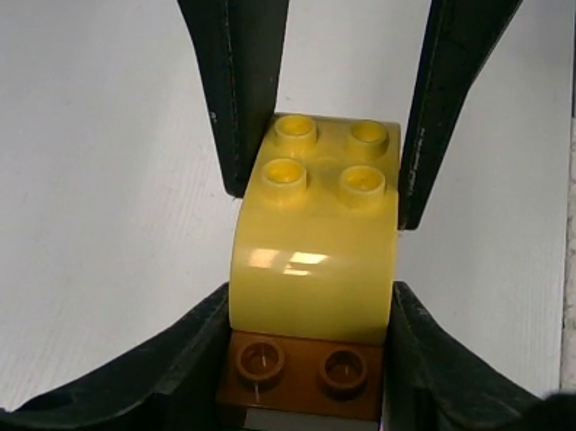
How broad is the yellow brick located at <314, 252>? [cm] 3.0
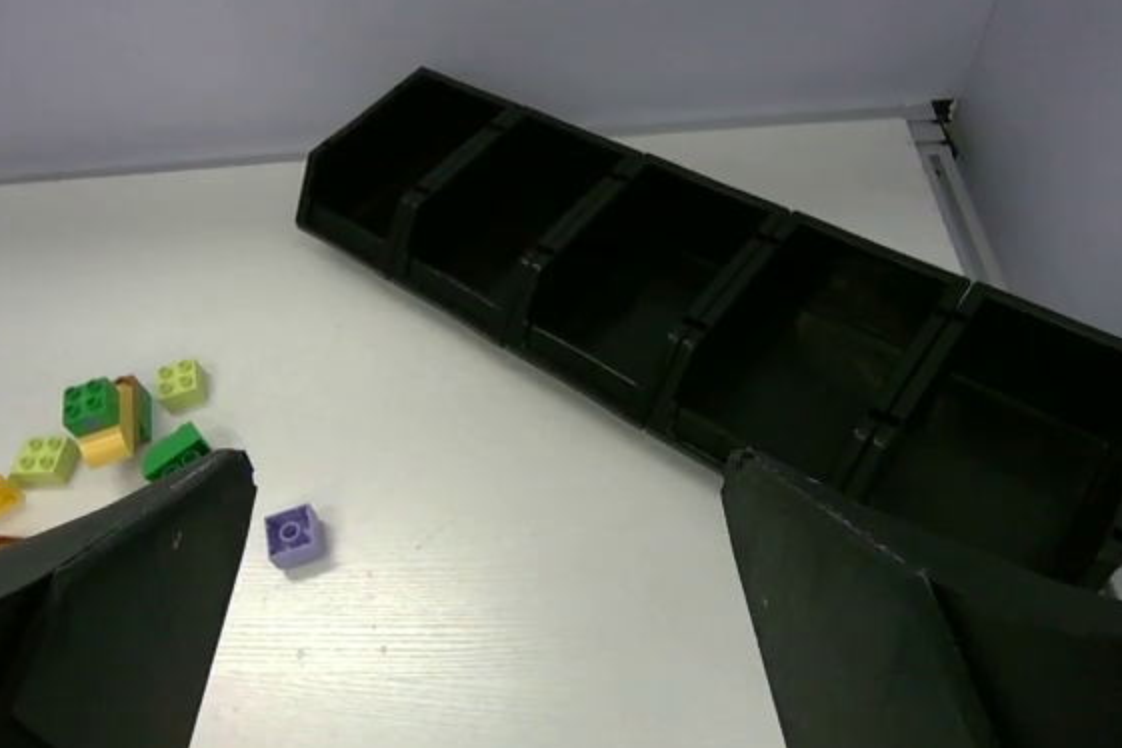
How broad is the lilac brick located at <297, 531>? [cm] 3.6
